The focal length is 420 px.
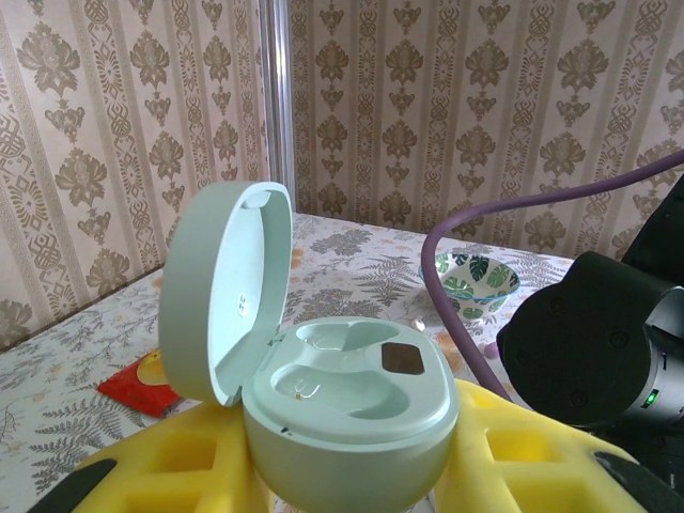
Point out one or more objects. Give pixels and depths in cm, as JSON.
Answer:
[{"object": "open charging case", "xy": [347, 395], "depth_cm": 7.8}]

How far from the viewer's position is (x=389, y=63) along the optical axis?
2.432ft

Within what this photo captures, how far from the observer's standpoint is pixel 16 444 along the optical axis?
35.0 centimetres

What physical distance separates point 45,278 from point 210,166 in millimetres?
320

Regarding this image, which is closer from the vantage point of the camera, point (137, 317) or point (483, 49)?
point (137, 317)

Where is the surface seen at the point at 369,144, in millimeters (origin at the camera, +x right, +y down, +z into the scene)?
(46, -220, 817)

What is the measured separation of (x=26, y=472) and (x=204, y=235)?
0.384 m

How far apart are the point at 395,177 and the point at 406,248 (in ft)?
0.571

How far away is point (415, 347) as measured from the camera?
0.091 m

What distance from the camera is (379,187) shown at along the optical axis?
843 millimetres

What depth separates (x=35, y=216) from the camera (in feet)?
1.574

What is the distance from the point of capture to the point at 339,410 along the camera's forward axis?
0.071 m

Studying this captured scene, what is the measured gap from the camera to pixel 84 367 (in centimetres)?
43.7

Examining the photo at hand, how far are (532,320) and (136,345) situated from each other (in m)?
0.438

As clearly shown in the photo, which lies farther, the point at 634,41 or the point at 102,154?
the point at 634,41

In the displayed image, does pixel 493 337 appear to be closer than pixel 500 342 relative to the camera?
No

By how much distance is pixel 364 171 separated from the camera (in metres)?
0.843

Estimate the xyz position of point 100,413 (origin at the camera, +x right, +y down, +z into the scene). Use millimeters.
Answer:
(-226, 144, 381)
